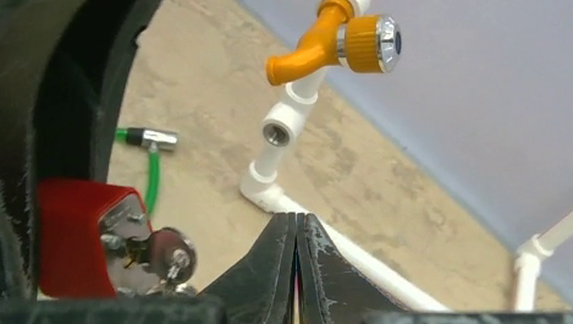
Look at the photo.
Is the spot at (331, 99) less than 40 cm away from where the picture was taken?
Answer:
No
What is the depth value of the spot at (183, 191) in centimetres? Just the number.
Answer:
61.2
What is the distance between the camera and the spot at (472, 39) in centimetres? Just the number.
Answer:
69.7
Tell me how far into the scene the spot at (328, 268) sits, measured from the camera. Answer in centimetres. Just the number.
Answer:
9.8
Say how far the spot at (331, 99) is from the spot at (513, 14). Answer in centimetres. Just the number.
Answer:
29.2
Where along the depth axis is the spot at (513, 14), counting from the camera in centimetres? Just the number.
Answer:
64.9
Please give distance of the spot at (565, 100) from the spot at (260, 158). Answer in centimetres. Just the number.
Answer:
39.0
